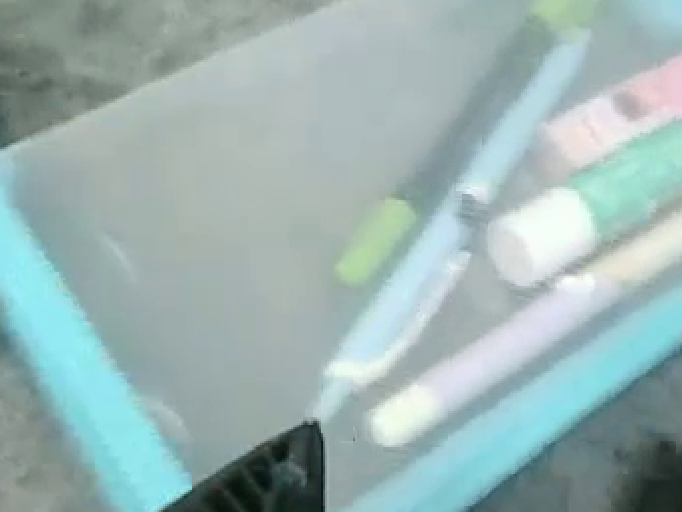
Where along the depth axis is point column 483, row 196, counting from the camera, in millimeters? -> 252
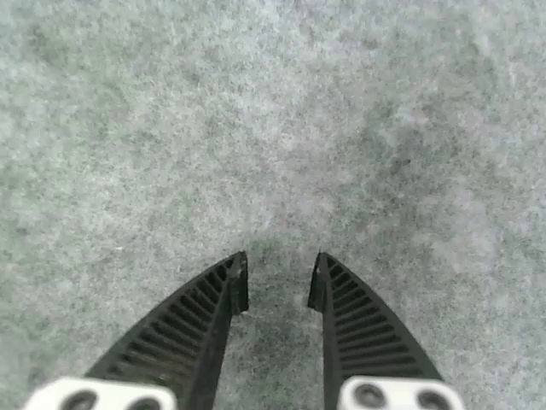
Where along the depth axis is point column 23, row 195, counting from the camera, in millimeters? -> 125
